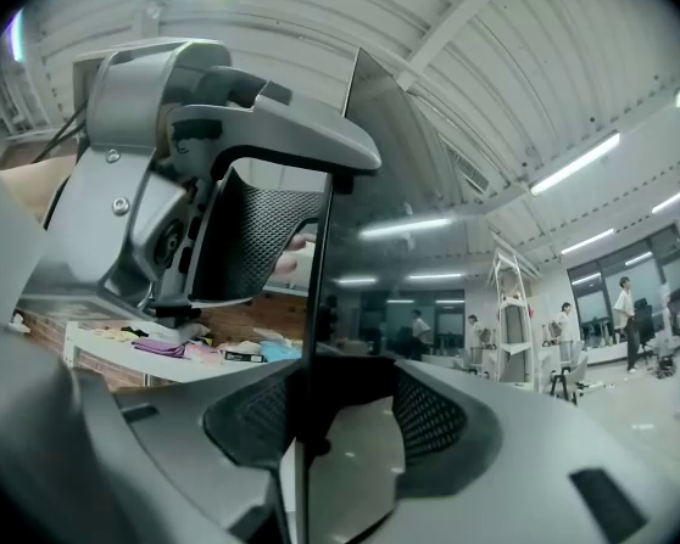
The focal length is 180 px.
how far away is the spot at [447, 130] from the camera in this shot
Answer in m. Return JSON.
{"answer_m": 1.32}
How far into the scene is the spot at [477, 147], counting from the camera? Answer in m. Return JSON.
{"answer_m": 1.39}
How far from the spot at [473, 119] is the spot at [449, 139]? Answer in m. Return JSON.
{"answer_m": 0.31}
